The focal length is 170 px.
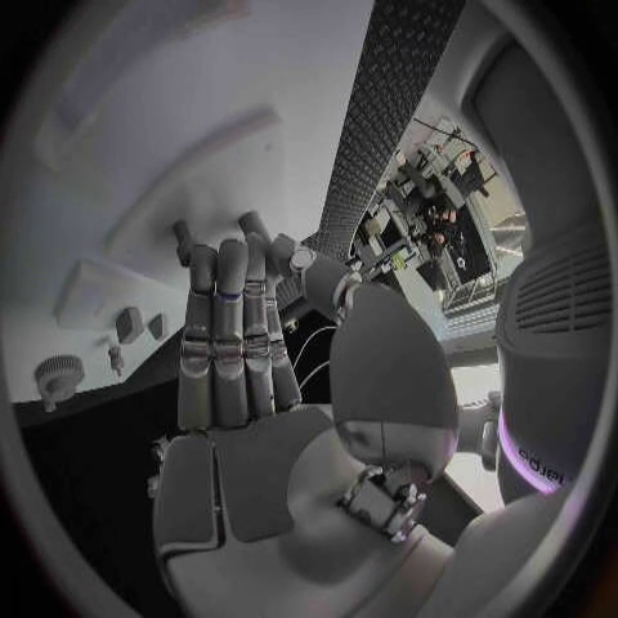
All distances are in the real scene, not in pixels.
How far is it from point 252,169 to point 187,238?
0.157 ft

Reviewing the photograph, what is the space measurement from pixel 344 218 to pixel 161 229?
0.24 meters

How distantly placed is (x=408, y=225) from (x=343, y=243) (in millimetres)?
2252

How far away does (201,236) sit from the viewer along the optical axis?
99mm

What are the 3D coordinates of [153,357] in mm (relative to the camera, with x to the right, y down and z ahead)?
(-246, 65, 215)

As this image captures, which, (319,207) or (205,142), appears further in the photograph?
(319,207)

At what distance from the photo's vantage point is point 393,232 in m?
1.21

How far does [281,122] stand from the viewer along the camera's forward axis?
69mm

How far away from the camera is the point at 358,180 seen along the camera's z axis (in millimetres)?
173

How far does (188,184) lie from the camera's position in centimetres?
6.5

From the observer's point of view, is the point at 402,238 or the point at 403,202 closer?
the point at 402,238

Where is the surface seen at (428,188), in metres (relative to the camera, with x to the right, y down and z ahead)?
(1.422, -1.101, 1.506)

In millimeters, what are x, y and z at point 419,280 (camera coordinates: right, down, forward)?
(1999, -393, 2611)

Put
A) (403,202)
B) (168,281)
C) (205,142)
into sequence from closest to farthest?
(205,142), (168,281), (403,202)

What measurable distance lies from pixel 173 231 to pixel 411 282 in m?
3.24

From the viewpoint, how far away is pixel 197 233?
9.4 centimetres

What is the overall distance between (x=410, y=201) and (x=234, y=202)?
8.092 feet

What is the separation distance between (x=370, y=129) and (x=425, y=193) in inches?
86.49

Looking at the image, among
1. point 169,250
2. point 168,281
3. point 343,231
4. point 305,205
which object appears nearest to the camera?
point 169,250

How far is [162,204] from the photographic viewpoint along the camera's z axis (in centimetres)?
6.2

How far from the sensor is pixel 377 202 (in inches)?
41.81

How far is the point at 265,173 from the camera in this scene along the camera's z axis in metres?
0.09

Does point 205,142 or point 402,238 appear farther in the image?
point 402,238
